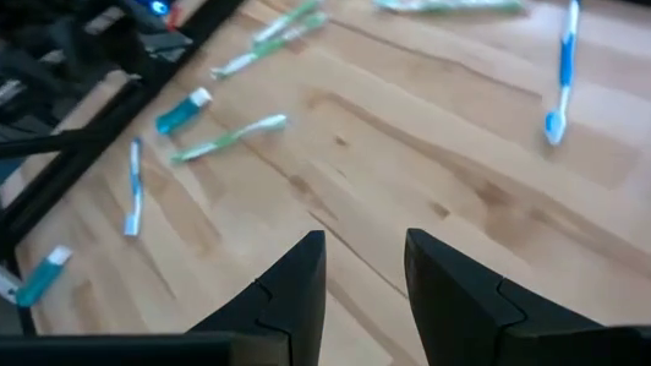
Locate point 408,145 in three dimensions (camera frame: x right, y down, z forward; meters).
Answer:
(0.088, -0.040, 0.421)

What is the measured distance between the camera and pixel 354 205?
0.42m

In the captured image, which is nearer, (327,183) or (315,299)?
(315,299)

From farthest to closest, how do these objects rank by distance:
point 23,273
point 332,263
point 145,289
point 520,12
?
1. point 23,273
2. point 145,289
3. point 520,12
4. point 332,263

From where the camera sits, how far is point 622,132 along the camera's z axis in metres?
0.34

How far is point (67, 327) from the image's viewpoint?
1.689 feet

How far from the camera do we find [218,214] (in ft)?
1.61

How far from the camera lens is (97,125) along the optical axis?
0.66 meters

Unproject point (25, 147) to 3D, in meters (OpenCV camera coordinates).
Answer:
(-0.444, -0.053, 0.595)

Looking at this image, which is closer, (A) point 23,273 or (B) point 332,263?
(B) point 332,263

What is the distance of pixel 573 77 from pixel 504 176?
12.3 cm

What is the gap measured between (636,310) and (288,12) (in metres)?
0.57

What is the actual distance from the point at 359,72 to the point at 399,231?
0.721 feet

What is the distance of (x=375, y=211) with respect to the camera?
1.322 ft

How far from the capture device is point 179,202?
531 mm

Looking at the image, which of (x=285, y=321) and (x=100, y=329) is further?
(x=100, y=329)

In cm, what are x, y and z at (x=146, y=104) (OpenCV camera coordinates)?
(-29.8, -13.1, 67.0)

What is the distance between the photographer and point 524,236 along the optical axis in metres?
0.33

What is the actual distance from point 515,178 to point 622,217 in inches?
3.38

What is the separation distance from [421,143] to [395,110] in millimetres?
56

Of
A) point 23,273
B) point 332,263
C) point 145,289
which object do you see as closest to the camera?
point 332,263

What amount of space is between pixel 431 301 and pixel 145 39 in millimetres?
689

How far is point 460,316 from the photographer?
0.07 meters
